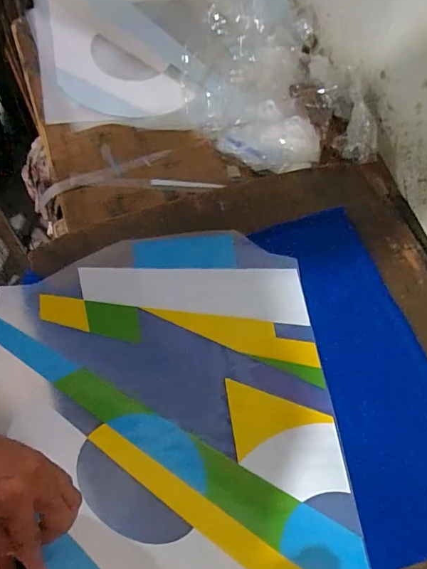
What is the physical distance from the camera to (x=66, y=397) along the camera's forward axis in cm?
51.6

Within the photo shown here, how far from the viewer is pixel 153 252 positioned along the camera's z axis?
0.65 m

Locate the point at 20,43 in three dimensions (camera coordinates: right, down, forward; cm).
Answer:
(-39.5, -48.6, 86.5)

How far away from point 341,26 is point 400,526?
90.3cm

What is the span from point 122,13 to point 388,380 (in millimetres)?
866

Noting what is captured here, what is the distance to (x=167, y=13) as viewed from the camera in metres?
0.95

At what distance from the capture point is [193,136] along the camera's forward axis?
2.662ft

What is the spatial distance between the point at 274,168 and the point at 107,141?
0.31 meters

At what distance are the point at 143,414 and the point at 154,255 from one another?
24.3cm

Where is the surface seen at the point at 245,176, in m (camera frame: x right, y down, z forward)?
(0.053, -0.192, 0.792)

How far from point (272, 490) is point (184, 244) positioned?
372mm

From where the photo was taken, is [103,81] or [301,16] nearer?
[103,81]

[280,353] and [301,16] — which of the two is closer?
[280,353]

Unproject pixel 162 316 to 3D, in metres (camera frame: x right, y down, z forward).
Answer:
(-0.077, 0.050, 0.610)

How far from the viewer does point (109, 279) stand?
2.076 feet

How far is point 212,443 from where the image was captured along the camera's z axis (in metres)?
0.54

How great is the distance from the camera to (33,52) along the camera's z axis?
823mm

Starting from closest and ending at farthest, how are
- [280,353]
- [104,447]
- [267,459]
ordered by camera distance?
1. [104,447]
2. [267,459]
3. [280,353]

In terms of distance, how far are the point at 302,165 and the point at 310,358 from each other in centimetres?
37.9

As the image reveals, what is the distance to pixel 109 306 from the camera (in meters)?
0.61

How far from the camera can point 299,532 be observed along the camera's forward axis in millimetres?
503

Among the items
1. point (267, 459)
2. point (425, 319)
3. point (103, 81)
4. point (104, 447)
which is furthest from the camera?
point (103, 81)

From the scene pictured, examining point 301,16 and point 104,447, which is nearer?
point 104,447
